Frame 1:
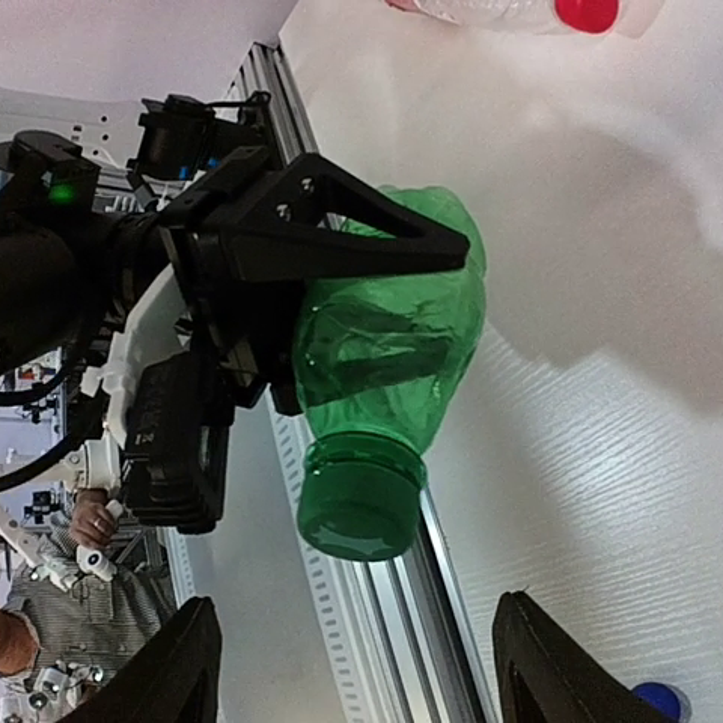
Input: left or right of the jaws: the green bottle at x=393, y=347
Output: Right
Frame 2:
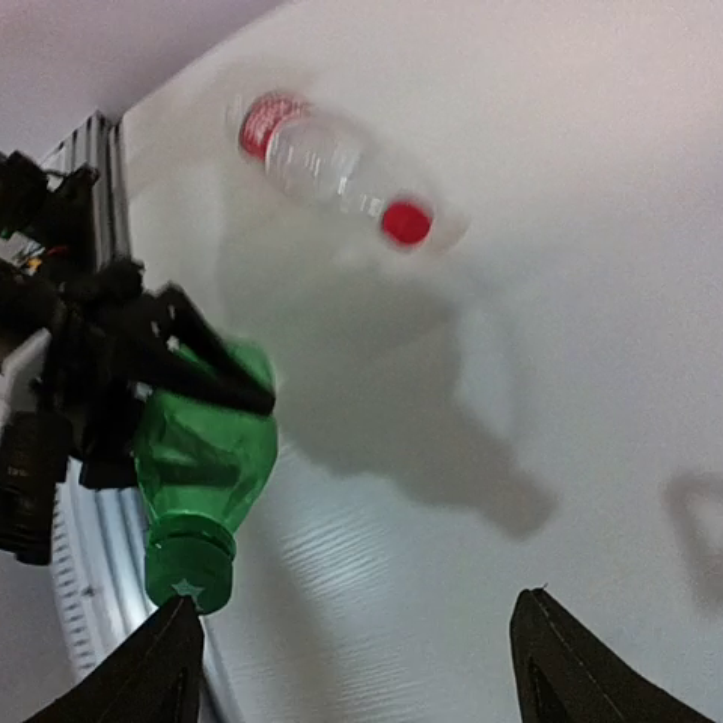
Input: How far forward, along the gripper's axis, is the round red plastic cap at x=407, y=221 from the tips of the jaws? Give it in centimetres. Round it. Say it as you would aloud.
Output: Twenty-six centimetres
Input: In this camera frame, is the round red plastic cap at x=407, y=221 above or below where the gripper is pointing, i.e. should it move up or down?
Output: Up
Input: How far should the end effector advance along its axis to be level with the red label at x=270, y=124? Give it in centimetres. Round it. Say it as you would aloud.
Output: Thirty-five centimetres
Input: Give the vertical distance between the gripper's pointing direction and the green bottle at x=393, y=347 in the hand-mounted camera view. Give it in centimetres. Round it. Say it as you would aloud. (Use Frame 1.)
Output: Up by three centimetres
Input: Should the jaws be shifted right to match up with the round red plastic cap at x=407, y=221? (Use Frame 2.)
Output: Yes
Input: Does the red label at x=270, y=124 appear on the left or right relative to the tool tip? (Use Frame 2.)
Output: Left
